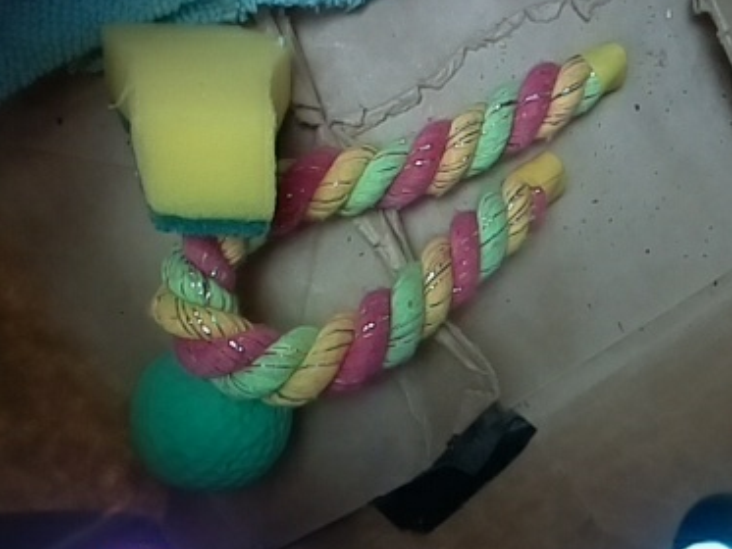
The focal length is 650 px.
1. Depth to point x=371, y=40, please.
18.0 centimeters
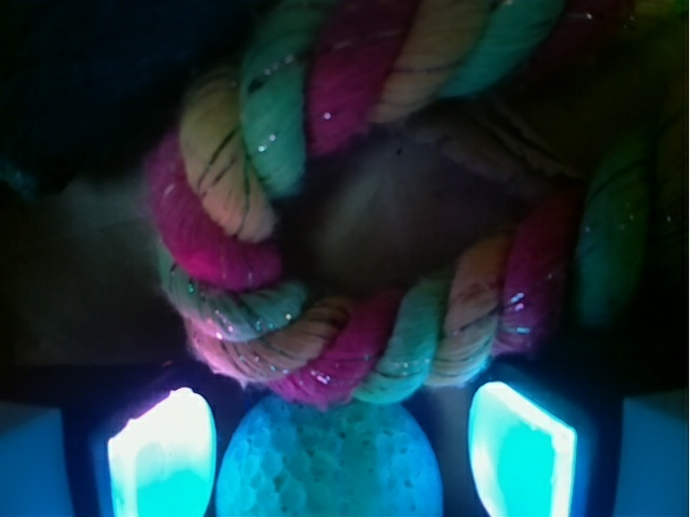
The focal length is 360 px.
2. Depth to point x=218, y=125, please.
6.5 centimeters
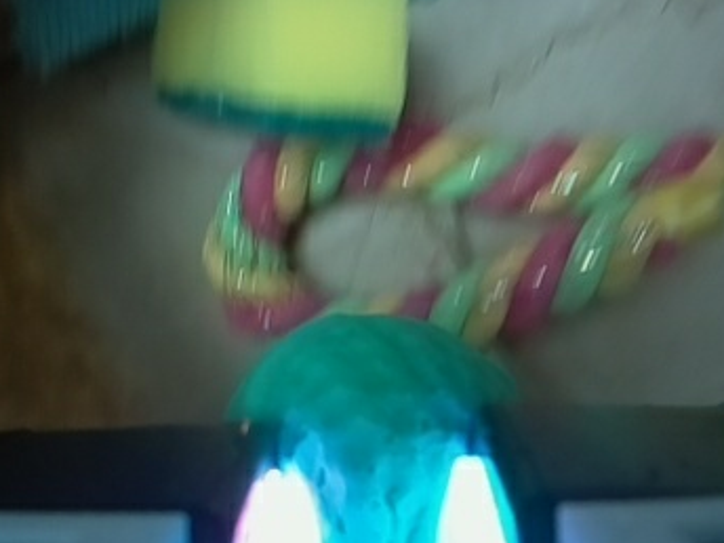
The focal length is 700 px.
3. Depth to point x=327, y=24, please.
12.4 centimeters
